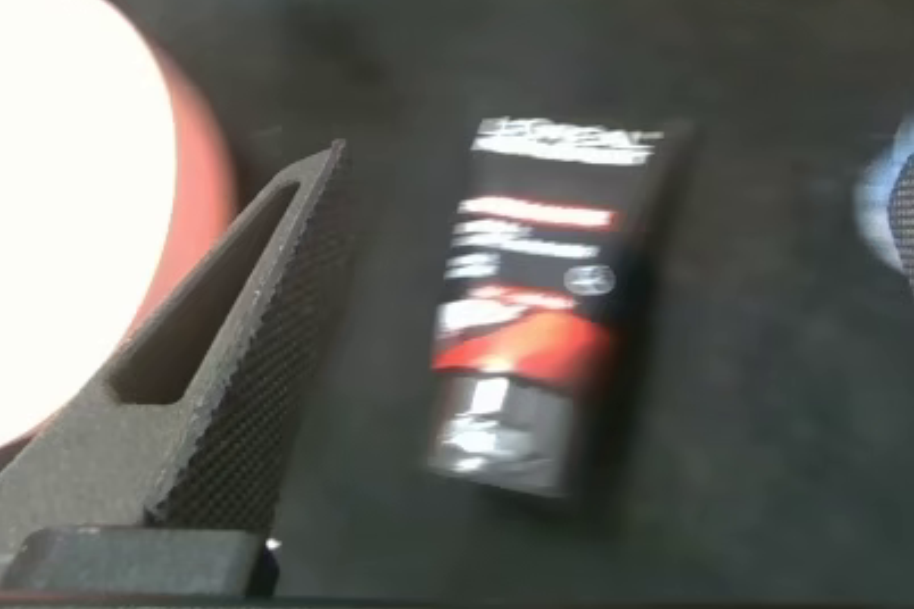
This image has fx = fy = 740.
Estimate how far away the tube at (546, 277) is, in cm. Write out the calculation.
Real span ≈ 11.9 cm
Opposite edges: (498, 484), (582, 126)
Span in the image = sqrt((582 - 498)^2 + (484 - 126)^2) = 368 px
Distance from the camera = focal length * real span / span in the image = 740 * 11.9 / 368 = 23.9 cm
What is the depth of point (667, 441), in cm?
23.7
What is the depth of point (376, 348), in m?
0.263
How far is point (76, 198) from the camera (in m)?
0.232
